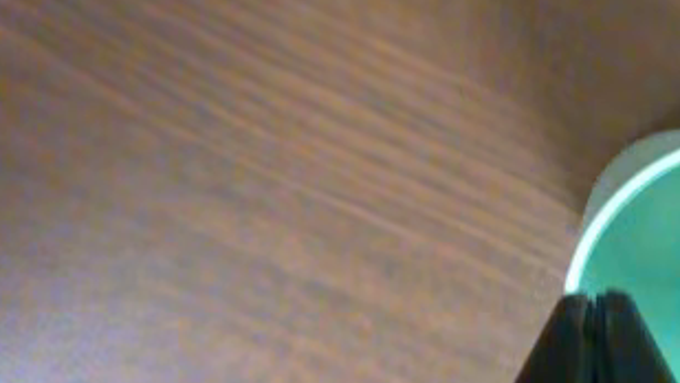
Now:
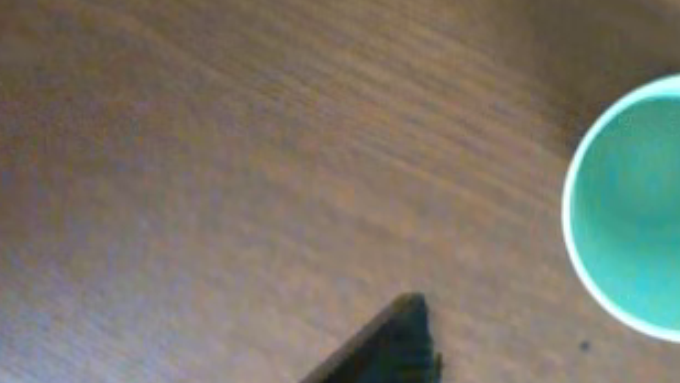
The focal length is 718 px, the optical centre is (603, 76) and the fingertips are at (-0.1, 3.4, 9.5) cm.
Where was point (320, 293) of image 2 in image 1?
[262, 370]
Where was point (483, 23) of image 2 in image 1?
[463, 36]
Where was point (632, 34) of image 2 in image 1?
[653, 49]
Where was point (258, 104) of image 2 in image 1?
[179, 139]
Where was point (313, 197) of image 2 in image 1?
[252, 253]
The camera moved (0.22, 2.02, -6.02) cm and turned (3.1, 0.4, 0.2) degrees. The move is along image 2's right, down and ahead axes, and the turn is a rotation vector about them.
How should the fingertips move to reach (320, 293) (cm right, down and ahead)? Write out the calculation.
Match in image 1: (262, 370)
Lens distortion: small
With the camera's turn undone = (262, 370) rotated by (-3.1, -0.4, -0.2) degrees = (249, 419)
Disparity in y = 419 - 293 = 126 px
Pixels from centre = 419 - 76 = 343 px
Depth = (focal length * move down - pixels from centre * move ahead) / disparity = (718 * 2.02 - 343 * (-6.02)) / 126 = (1450.36 - (-2064.86)) / 126 = 3515.22 / 126 = 27.9 cm
Right of the camera = (x - centre x) * depth / focal length = (320 - 603) * 27.9 / 718 = -11.0 cm
Down from the camera = (y - centre y) * depth / focal length = (293 - 76) * 27.9 / 718 = 8.4 cm
Offset = (right, down, depth) - fingertips = (-11.0, 8.4, 27.9) - (-0.1, 3.4, 9.5) = (-10.9, 5.0, 18.4) cm
Between the fingers? no
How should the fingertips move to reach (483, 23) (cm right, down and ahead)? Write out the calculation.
Match in image 1: (463, 36)
Lens distortion: small
With the camera's turn undone = (463, 36) rotated by (-3.1, -0.4, -0.2) degrees = (458, 75)
Disparity in y = 75 - 23 = 52 px
Pixels from centre = 75 - 76 = -1 px
Depth = (focal length * move down - pixels from centre * move ahead) / disparity = (718 * 2.02 - (-1) * (-6.02)) / 52 = (1450.36 - 6.02) / 52 = 1444.34 / 52 = 27.8 cm
Right of the camera = (x - centre x) * depth / focal length = (483 - 603) * 27.8 / 718 = -4.6 cm
Down from the camera = (y - centre y) * depth / focal length = (23 - 76) * 27.8 / 718 = -2.1 cm
Offset = (right, down, depth) - fingertips = (-4.6, -2.1, 27.8) - (-0.1, 3.4, 9.5) = (-4.5, -5.5, 18.3) cm
Between the fingers? no
